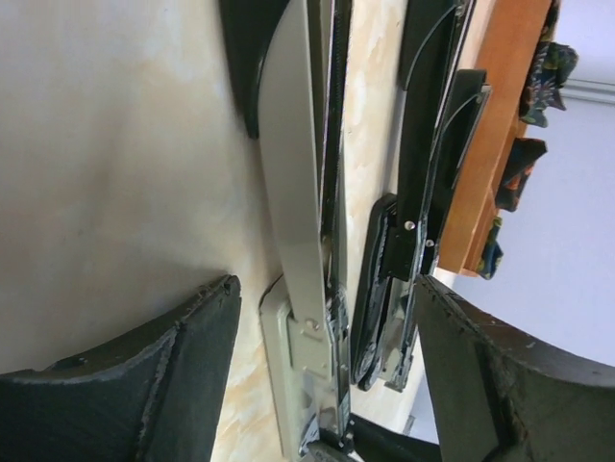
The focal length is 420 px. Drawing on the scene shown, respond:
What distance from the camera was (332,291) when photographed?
17.5 cm

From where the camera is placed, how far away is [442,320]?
113 millimetres

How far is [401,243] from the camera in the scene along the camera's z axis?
0.266m

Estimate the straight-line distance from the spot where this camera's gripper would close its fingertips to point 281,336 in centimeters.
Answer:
4.5

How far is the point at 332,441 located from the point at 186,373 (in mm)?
160

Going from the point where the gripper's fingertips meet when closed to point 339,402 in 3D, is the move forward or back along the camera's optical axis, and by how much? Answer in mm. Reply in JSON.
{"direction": "forward", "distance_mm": 66}

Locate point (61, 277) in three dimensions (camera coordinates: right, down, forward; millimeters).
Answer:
(-56, 11, 96)

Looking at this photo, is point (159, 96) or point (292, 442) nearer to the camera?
point (159, 96)

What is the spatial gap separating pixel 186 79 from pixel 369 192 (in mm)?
155

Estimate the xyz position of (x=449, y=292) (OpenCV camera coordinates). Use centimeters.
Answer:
(4.3, 1.8, 12.3)

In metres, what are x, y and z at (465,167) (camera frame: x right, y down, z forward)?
(0.150, -0.060, 0.387)

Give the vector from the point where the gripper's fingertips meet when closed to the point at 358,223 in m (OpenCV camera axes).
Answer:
(0.025, -0.024, 0.100)

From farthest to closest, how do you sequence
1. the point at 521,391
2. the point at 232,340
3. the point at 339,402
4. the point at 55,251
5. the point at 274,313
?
the point at 339,402 > the point at 274,313 > the point at 232,340 > the point at 55,251 > the point at 521,391

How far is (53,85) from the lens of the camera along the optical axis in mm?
83

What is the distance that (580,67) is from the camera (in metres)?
0.706

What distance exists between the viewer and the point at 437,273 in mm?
586

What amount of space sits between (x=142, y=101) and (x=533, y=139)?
1.529 feet

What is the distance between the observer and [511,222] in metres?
0.809

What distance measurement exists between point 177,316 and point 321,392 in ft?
0.429

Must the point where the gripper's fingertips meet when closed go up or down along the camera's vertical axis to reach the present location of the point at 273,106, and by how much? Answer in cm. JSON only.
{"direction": "up", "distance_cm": 5.6}

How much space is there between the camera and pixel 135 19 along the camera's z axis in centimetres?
9.3

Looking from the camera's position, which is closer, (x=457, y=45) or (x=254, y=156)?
(x=254, y=156)

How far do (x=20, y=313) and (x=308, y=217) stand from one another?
0.083 metres

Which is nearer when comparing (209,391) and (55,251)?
(55,251)

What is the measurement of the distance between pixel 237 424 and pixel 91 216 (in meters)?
0.132

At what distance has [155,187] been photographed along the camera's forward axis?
0.112 meters

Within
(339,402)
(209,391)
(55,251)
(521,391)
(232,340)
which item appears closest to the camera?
(521,391)
